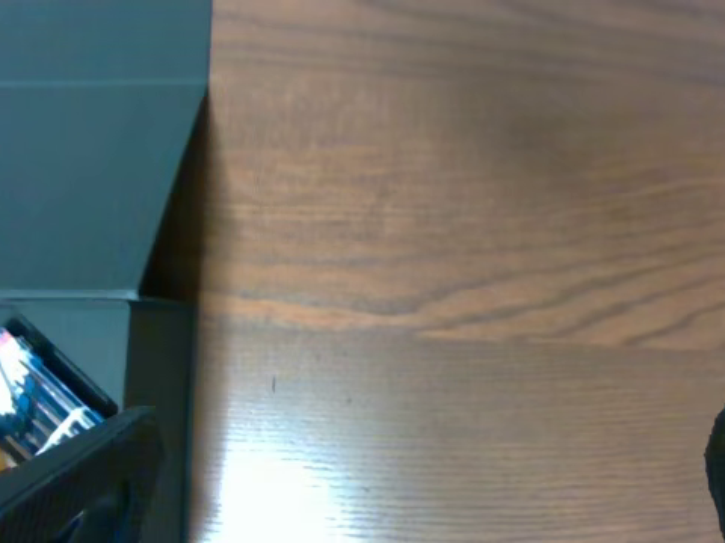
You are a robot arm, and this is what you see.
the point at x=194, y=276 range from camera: 14.1 inches
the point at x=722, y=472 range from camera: 3.1 inches
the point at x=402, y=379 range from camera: 13.2 inches
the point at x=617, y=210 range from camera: 13.2 inches
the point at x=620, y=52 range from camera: 13.7 inches
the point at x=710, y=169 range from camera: 13.1 inches
